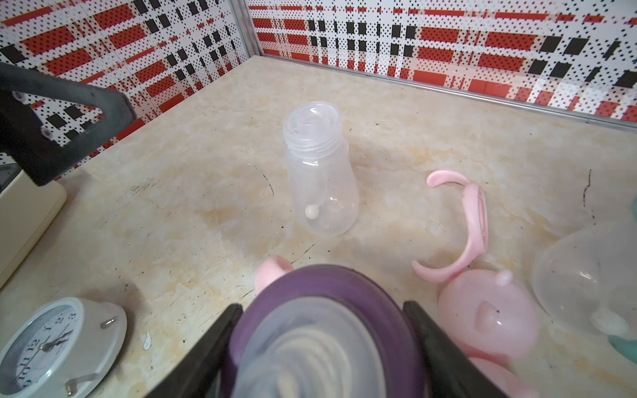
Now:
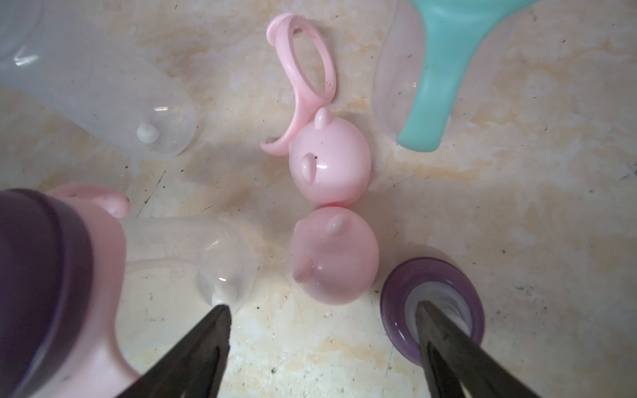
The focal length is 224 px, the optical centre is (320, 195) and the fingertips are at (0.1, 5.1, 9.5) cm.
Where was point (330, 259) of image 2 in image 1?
out of view
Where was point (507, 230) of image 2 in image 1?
out of view
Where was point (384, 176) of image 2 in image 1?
[538, 351]
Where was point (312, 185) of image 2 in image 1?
[483, 333]
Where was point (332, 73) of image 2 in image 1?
[487, 230]
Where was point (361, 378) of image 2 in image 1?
out of view
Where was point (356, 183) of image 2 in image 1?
[528, 352]
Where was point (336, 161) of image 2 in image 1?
[516, 324]
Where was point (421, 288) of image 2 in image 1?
out of view
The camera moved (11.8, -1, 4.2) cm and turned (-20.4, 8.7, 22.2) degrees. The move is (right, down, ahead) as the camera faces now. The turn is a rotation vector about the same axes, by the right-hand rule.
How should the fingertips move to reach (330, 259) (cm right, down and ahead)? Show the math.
Match in image 1: out of view, so can't triangulate
Estimated depth ~ 14.0 cm
Right of the camera ~ 0.6 cm
Down from the camera ~ 3.7 cm
From the fingertips = (right, down, depth) - fingertips = (0.6, 3.7, 14.0) - (0.1, 5.1, 9.5) = (0.5, -1.4, 4.5) cm
If I closed now, would that point be between the fingertips? no
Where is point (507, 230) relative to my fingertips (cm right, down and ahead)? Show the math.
Match in image 1: out of view, so can't triangulate
Estimated depth ~ 16.8 cm
Right of the camera ~ 14.1 cm
Down from the camera ~ 2.4 cm
From the fingertips = (right, down, depth) - fingertips = (14.1, 2.4, 16.8) - (0.1, 5.1, 9.5) = (14.0, -2.7, 7.3) cm
If I closed now, would that point be between the fingertips? no
